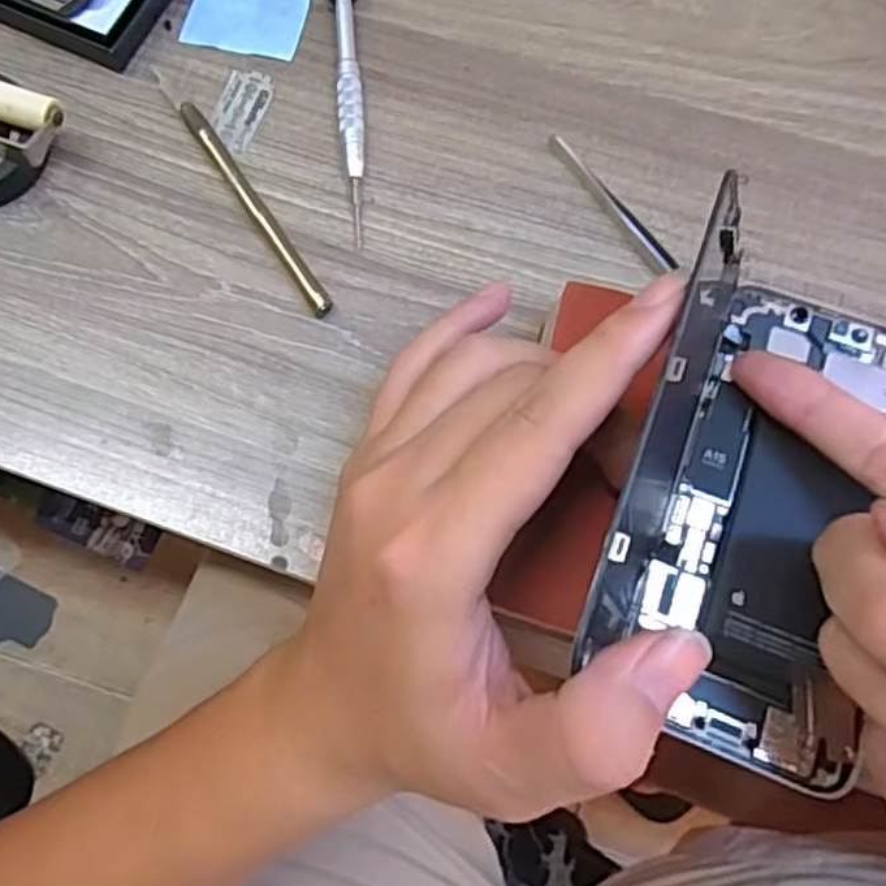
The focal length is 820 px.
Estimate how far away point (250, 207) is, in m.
0.337
